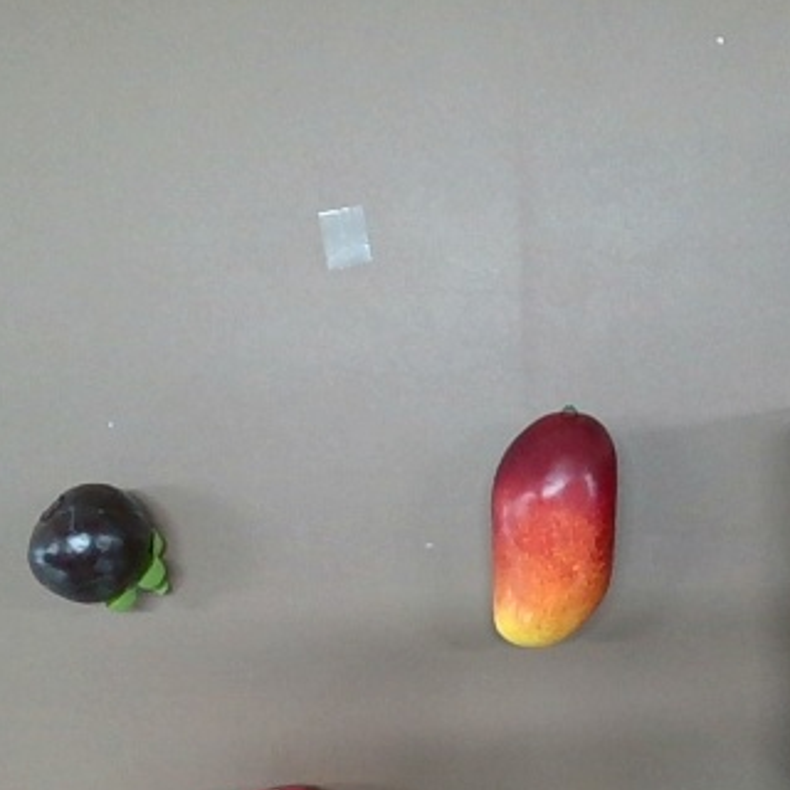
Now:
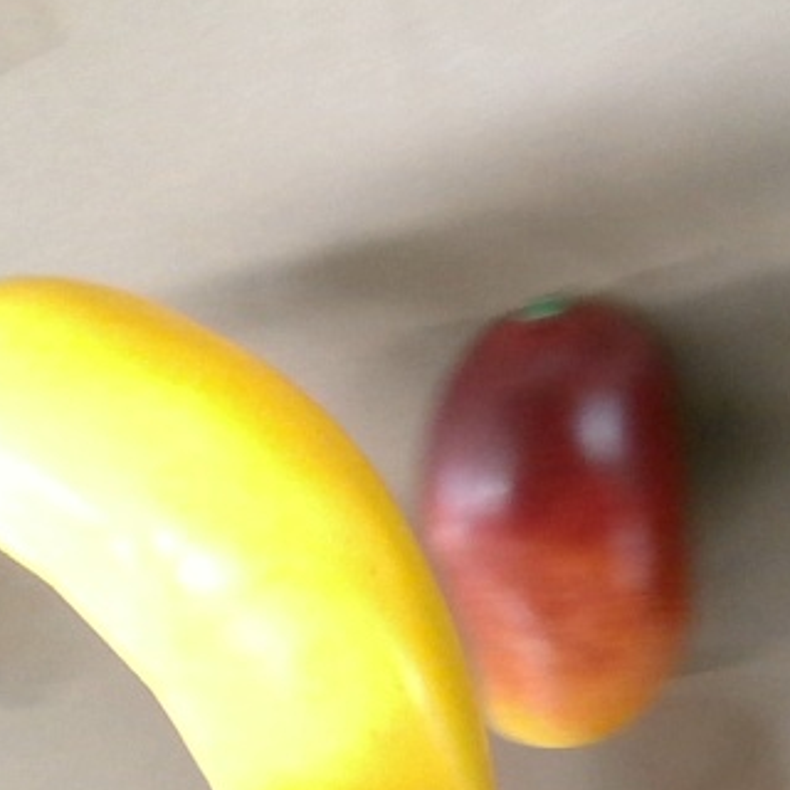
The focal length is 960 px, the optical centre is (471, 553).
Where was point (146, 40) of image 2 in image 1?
[406, 269]
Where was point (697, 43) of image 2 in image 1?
[646, 324]
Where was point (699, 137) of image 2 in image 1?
[642, 361]
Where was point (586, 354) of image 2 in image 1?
[585, 432]
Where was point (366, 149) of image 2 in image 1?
[493, 335]
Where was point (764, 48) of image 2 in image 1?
[673, 332]
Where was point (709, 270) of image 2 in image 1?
[638, 421]
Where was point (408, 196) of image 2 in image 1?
[507, 360]
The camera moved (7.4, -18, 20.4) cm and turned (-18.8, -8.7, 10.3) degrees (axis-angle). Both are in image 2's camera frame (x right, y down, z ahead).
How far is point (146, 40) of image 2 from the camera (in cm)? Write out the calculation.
In image 1: (406, 269)
Lens distortion: small
Without the rotation = (406, 269) rotated by (18.8, 8.7, -10.3) degrees = (464, -117)
Shift in x = 464 - 146 = 318 px
Pixels from centre = 464 - 471 = -7 px
Depth = (focal length × move right - pixels from centre × move ahead) / shift = (960 × 7.4 - (-7) × 20.4) / 318 = (7104 - (-142.8)) / 318 = 7246.8 / 318 = 22.8 cm
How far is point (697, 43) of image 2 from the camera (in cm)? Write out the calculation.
In image 1: (646, 324)
Lens distortion: small
Without the rotation = (646, 324) rotated by (18.8, 8.7, -10.3) degrees = (758, -120)
Shift in y = -120 - 43 = -163 px
Pixels from centre = -120 - 553 = -673 px
Depth = (focal length × move down - pixels from centre × move ahead) / shift = (960 × (-18) - (-673) × 20.4) / (-163) = (-17280 - (-13729.2)) / (-163) = -3550.8 / (-163) = 21.8 cm
